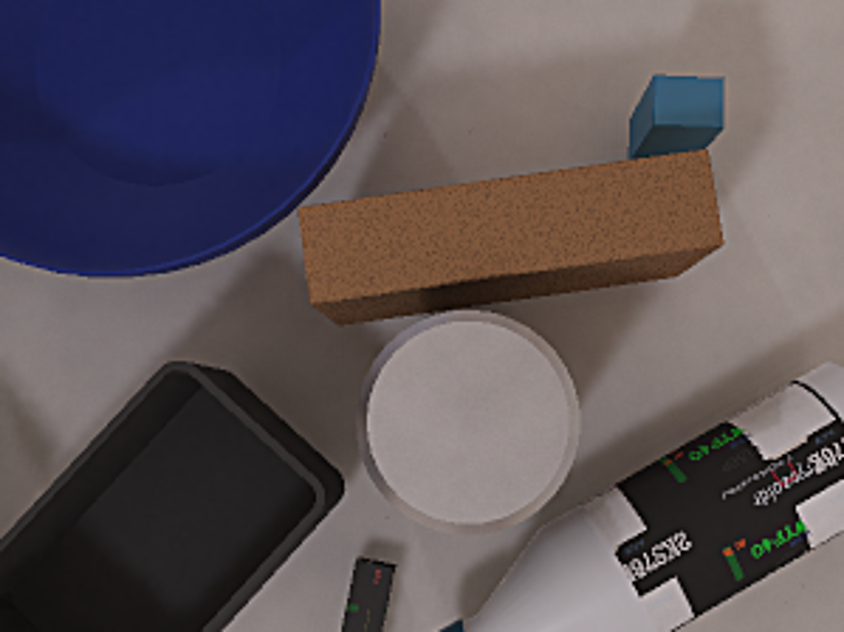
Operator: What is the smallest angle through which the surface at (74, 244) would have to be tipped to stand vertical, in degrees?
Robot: 39
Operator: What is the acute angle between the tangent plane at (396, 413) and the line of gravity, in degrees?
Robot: 90
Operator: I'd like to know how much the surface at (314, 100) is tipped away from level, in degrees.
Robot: 37
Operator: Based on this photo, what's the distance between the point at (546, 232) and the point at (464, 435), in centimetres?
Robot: 8
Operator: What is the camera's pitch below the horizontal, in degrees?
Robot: 84
